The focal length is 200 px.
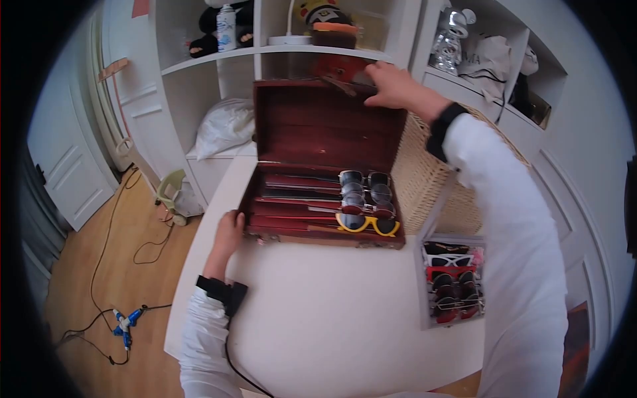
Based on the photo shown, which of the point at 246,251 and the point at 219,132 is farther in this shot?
the point at 219,132

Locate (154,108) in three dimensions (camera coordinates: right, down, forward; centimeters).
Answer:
(-59.0, -32.8, 42.1)

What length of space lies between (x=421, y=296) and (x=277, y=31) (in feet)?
2.459

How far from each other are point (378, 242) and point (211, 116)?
706 mm

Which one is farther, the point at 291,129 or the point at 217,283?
the point at 291,129

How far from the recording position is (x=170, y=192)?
1056 mm

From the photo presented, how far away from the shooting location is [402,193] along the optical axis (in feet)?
1.542

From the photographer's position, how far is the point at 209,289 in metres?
0.276

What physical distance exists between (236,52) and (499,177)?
0.601 m

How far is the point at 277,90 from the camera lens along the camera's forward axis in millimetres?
515

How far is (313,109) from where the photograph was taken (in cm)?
54.4

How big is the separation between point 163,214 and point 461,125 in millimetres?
1823

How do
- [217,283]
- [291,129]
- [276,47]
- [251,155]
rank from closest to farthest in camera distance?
[217,283] < [276,47] < [291,129] < [251,155]

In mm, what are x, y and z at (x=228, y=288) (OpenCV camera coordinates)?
(-183, 146, 311)

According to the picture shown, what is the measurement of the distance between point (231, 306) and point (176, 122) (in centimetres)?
84.4

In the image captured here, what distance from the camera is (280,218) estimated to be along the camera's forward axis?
44.7 cm

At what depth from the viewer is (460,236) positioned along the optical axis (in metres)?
0.431

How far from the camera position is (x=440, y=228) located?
19.18 inches

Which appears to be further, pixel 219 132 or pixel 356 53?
pixel 219 132

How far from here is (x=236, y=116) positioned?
62.1cm

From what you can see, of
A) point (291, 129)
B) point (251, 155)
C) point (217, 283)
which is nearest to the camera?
point (217, 283)

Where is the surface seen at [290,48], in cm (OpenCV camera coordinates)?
(-9.8, -38.8, 38.0)

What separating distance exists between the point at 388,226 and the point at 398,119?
0.354 meters
